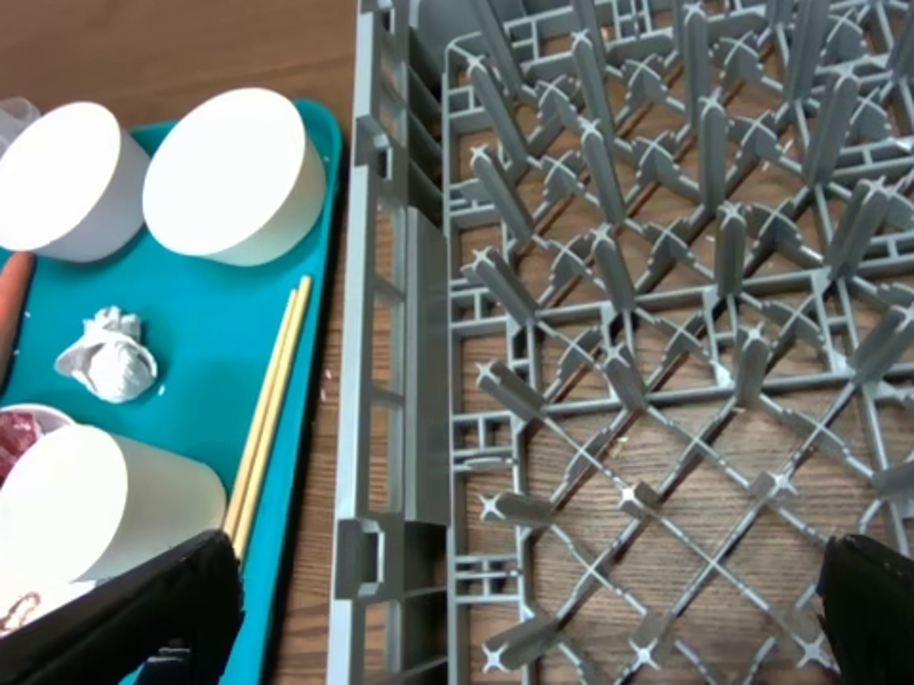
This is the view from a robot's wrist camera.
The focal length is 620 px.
How long is a straight line from the fingertips to the teal tray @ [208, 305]?
39.3 cm
